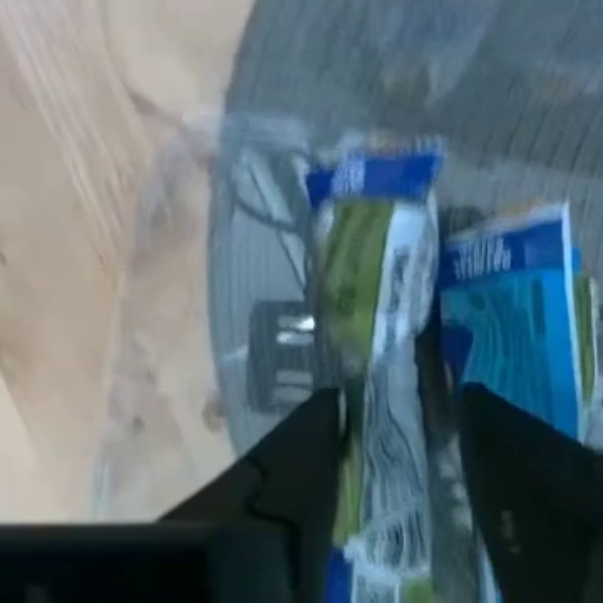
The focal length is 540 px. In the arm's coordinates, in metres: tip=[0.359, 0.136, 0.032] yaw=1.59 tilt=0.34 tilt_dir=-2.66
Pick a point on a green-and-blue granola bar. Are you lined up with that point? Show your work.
Green-and-blue granola bar: at (374, 287)
Where the gripper would land: (394, 402)
Gap right in the picture ≈ -0.004 m
Gap up in the picture ≈ 0.024 m
Picture right, in the arm's axes = (cos(yaw), sin(yaw)) = (cos(1.59), sin(1.59)) = (-0.019, 1.000)
Picture up, in the arm's axes = (-sin(yaw), cos(yaw)) = (-1.000, -0.019)
Move = gap right × picture right + gap up × picture up = -0.004 × (-0.019, 1.000) + 0.024 × (-1.000, -0.019) = (-0.024, -0.004) m
New position = tip + move = (0.359, 0.136) + (-0.024, -0.004) = (0.335, 0.132) m
Length of the move = √((-0.024)² + (-0.004)²) = 0.024 m
Lined up (within 0.02 m)? 0.024 ≥ 0.02, so no
